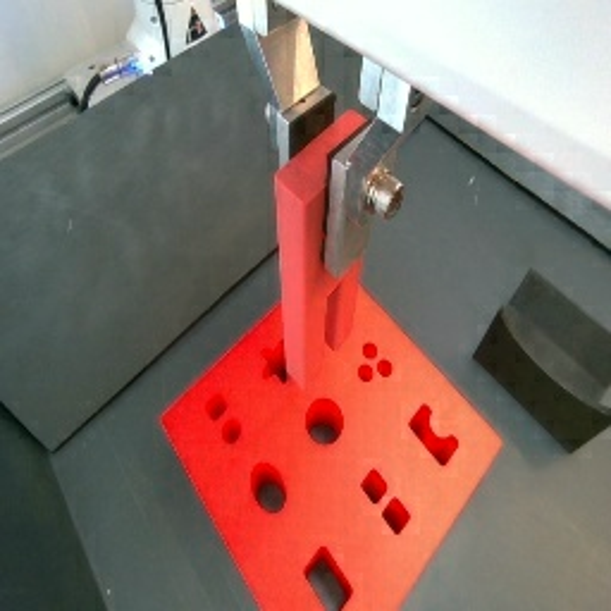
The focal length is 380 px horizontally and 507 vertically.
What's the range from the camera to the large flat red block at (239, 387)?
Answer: Approximately 37.1 centimeters.
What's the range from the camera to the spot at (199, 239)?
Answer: Approximately 45.3 centimeters.
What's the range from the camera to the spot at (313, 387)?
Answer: Approximately 36.9 centimeters.
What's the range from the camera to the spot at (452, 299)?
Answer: Approximately 47.0 centimeters.
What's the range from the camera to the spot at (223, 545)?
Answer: Approximately 35.7 centimeters.
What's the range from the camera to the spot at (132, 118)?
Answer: Approximately 40.0 centimeters.
